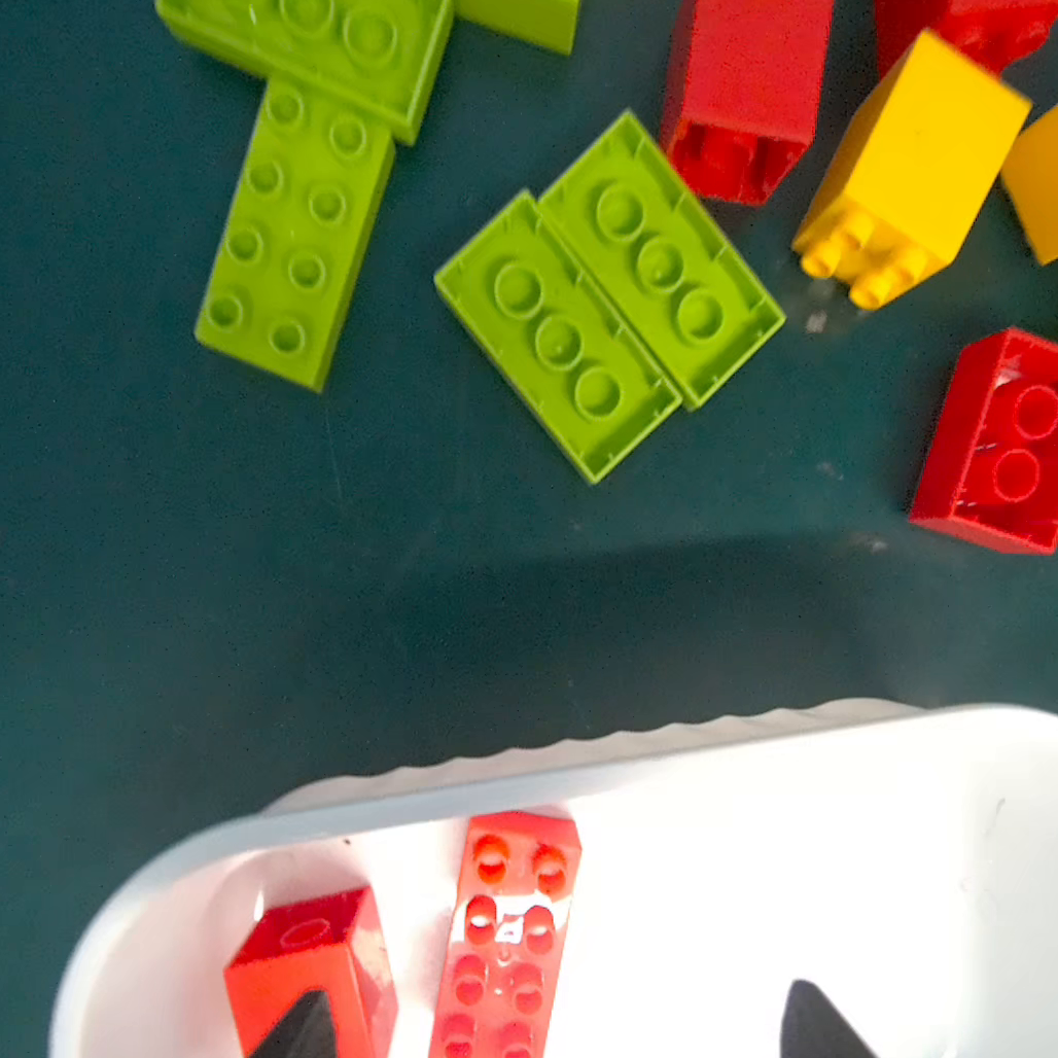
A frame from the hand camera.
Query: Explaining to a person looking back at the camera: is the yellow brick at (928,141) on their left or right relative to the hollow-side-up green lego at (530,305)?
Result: Left
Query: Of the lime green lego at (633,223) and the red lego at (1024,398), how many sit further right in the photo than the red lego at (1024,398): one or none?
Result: None
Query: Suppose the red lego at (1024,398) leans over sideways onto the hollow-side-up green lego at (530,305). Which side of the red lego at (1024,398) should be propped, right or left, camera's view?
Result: Left
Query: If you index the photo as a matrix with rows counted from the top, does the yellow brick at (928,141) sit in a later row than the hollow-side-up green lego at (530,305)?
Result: No
